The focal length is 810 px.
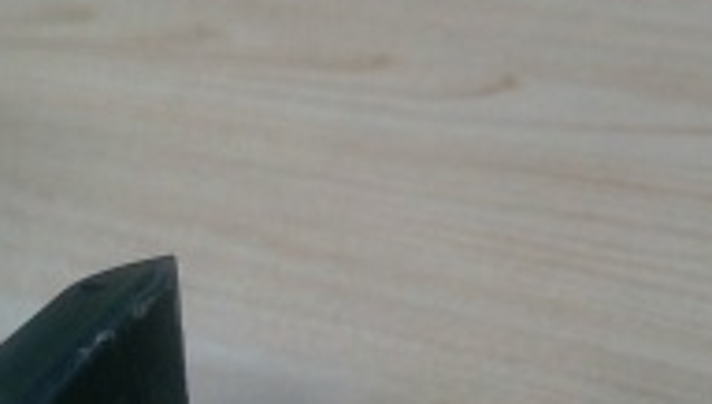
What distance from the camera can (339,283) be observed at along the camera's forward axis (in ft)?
0.52

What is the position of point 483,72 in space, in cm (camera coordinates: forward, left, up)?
(20.4, -3.3, 3.2)

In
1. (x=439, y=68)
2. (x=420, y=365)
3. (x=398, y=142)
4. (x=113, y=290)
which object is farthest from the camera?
(x=439, y=68)

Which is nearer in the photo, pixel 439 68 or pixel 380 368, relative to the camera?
pixel 380 368

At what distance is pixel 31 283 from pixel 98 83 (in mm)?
65

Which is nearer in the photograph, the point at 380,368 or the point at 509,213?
the point at 380,368

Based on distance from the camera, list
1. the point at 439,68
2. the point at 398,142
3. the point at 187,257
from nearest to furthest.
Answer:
1. the point at 187,257
2. the point at 398,142
3. the point at 439,68

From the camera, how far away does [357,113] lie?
0.638ft

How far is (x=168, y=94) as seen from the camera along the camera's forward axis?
20.2 cm

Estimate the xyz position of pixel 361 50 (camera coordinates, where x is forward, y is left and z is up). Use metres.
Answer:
(0.213, -0.002, 0.039)

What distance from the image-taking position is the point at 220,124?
0.19 m

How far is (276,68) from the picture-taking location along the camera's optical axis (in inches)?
8.21

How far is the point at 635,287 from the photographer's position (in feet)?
0.50

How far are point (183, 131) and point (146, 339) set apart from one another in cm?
11.1

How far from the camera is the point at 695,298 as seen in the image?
15.0cm

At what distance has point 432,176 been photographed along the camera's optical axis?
178mm

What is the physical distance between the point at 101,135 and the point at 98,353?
123 mm

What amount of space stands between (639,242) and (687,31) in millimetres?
83

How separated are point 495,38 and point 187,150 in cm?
8.6

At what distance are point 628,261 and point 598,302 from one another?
0.01m

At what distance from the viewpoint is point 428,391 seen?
0.14 metres

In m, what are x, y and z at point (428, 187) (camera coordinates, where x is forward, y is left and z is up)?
(0.175, -0.016, 0.003)
